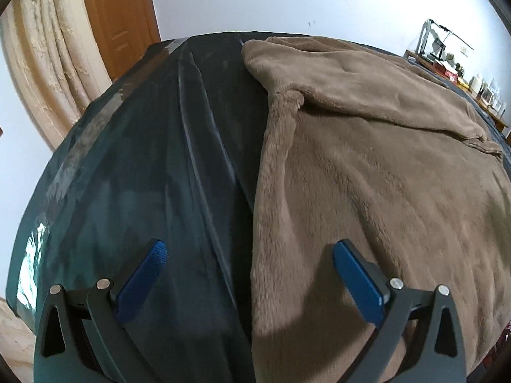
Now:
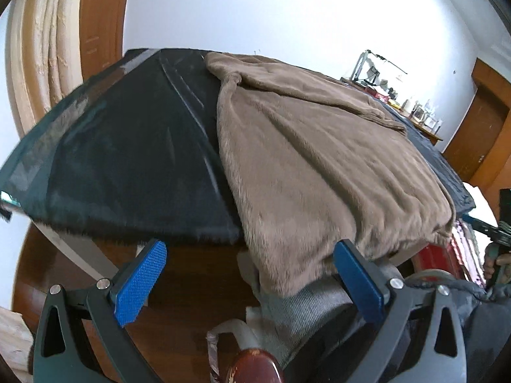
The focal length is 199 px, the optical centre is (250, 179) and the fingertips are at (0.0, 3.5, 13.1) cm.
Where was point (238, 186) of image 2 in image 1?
out of view
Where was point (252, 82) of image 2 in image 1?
[324, 102]
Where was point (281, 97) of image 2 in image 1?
[372, 128]
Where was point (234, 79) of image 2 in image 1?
[290, 107]
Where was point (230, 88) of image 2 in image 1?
[285, 136]
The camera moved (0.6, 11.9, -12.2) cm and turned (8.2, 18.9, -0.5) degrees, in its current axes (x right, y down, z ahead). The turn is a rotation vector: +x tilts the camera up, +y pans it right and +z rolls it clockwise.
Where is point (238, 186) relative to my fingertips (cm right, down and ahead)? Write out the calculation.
Match in image 1: out of view, so can't triangulate
Depth by eye ≈ 15.7 cm
Right of the camera = (x - centre x) × depth / focal length = (238 - 250) × 15.7 / 199 = -0.9 cm
Down from the camera = (y - centre y) × depth / focal length = (186 - 179) × 15.7 / 199 = 0.6 cm
Offset = (right, down, depth) - fingertips = (-0.9, 0.6, 15.7) - (0.0, 3.5, 13.1) = (-0.9, -2.9, 2.6) cm
Is that point where the fingertips would close? no
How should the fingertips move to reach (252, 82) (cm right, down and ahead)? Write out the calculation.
Match in image 1: (324, 102)
Lens distortion: too large to triangulate
Depth by eye ≈ 30.6 cm
Right of the camera ≈ 0.4 cm
Down from the camera ≈ -16.4 cm
Offset = (right, down, depth) - fingertips = (0.4, -16.4, 30.6) - (0.0, 3.5, 13.1) = (0.4, -19.9, 17.5) cm
Is that point where the fingertips would close? no
